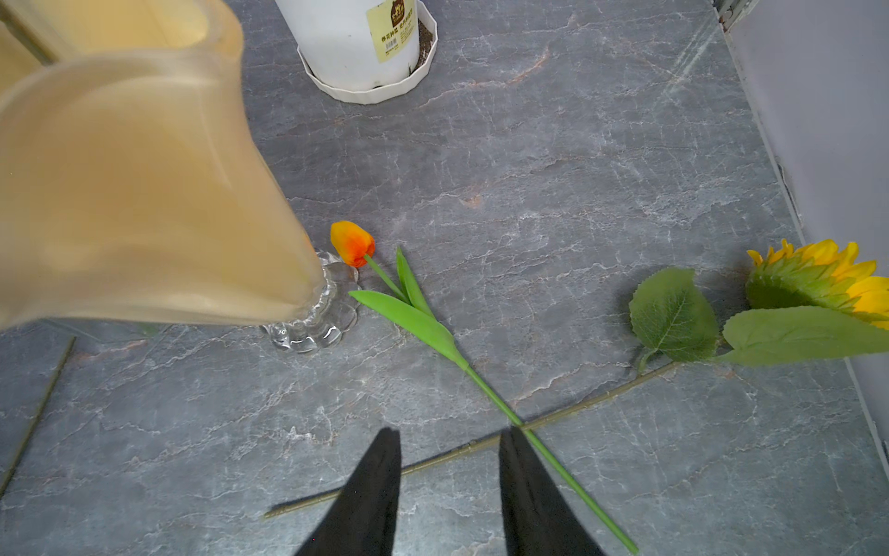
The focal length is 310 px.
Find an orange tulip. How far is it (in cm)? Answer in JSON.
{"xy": [353, 242], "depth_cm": 27.2}
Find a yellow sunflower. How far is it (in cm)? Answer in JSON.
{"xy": [813, 274], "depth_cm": 22.4}
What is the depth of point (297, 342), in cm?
25.9
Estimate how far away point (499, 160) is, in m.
0.332
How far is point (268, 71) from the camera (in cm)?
38.6
